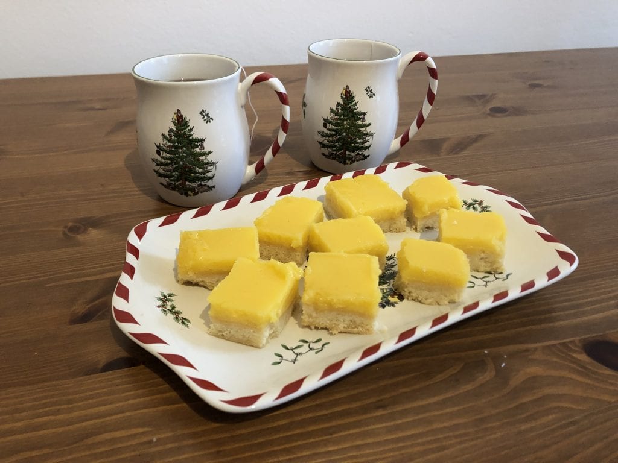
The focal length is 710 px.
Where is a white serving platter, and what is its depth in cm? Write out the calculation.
Location: (301, 343)
Endpoints: (123, 329), (575, 255)
Size in the image = sqrt((575 - 123)^2 + (329 - 255)^2) = 458 px
Physical size: about 28.1 cm
Depth = focal length * physical size / size in the image = 710 * 28.1 / 458 = 43.6 cm
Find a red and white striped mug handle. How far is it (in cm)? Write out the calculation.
Location: (282, 127)
Endpoints: (259, 173), (267, 73)
Size in the image = sqrt((267 - 259)^2 + (173 - 73)^2) = 100 px
Physical size: about 7.7 cm
Depth = focal length * physical size / size in the image = 710 * 7.7 / 100 = 54.7 cm
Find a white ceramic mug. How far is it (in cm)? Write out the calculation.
Location: (198, 126)
Endpoints: (186, 53), (212, 202)
Size in the image = sqrt((212 - 186)^2 + (202 - 53)^2) = 151 px
Physical size: about 11.0 cm
Depth = focal length * physical size / size in the image = 710 * 11.0 / 151 = 51.7 cm
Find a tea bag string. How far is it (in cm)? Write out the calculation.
Location: (251, 107)
Endpoints: (241, 66), (253, 138)
Size in the image = sqrt((253 - 241)^2 + (138 - 66)^2) = 73 px
Physical size: about 6.4 cm
Depth = focal length * physical size / size in the image = 710 * 6.4 / 73 = 62.2 cm
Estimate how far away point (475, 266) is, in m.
0.47
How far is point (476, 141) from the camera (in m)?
0.66
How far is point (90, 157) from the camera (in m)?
0.61
